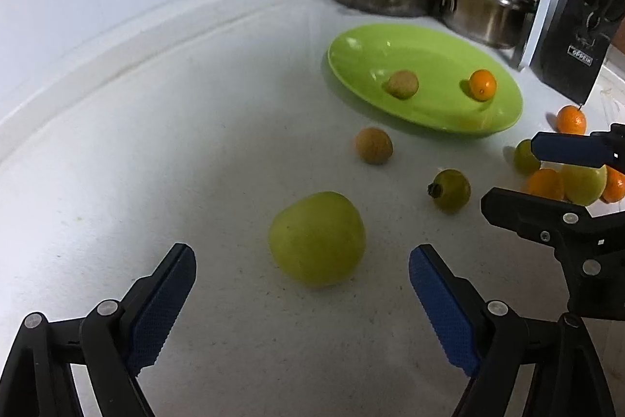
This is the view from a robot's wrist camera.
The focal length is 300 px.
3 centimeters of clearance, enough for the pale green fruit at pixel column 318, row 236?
no
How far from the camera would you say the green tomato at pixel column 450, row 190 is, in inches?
7 inches
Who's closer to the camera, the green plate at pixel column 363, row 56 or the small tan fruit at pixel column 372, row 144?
the small tan fruit
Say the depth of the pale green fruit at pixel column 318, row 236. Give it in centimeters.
13 centimeters
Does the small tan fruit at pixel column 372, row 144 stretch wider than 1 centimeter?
yes
